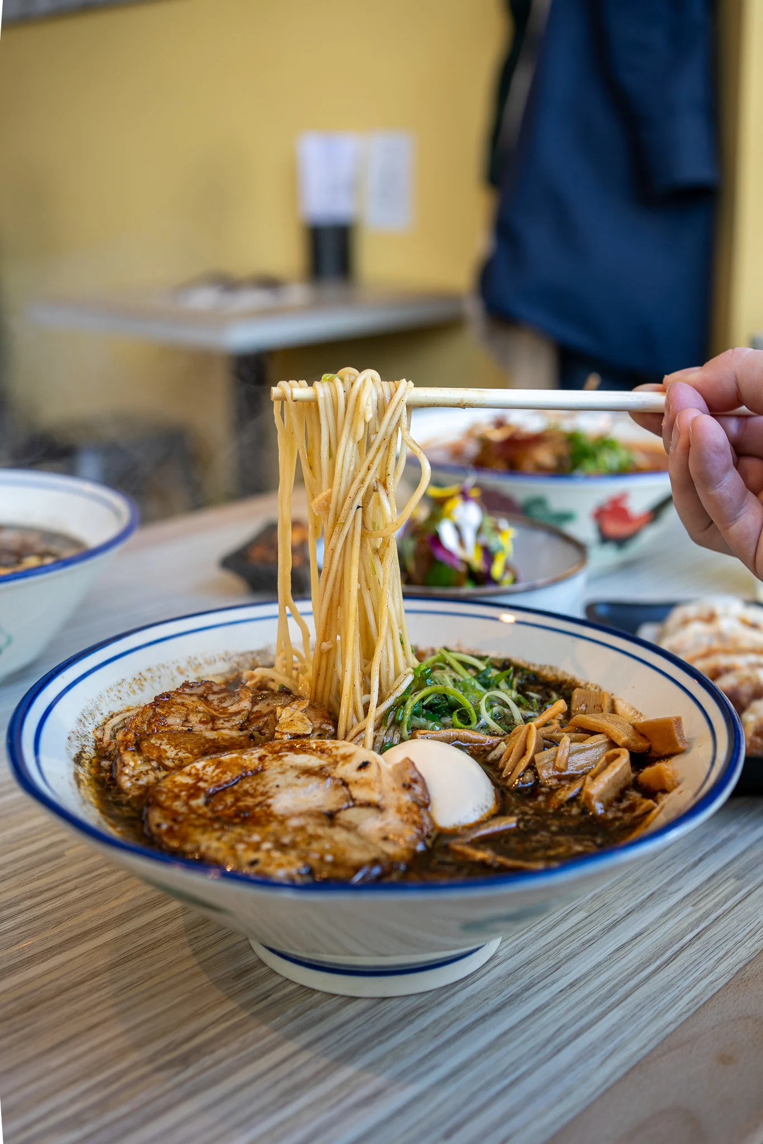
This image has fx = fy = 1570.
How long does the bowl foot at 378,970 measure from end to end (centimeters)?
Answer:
6.9 cm
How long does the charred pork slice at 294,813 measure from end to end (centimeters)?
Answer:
8.3 cm
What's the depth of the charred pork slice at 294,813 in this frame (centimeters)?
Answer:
46.4 cm
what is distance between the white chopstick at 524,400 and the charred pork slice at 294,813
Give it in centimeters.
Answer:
15.8 cm
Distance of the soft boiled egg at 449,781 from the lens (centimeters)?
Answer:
49.4 cm
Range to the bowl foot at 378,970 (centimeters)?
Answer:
46.7 cm
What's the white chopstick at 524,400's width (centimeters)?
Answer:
0.6 cm
